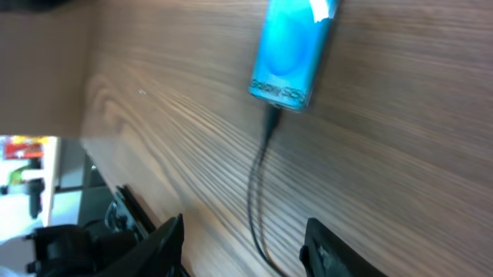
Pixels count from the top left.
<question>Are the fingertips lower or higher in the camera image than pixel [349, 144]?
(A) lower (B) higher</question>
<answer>A</answer>
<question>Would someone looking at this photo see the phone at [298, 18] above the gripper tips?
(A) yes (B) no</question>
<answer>A</answer>
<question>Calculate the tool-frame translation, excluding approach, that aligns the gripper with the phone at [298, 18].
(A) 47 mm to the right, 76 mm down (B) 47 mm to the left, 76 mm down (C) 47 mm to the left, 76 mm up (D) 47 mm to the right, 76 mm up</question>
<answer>D</answer>
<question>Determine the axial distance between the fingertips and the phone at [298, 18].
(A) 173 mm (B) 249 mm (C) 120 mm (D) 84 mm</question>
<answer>A</answer>
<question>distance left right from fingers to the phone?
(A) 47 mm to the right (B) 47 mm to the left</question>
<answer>A</answer>
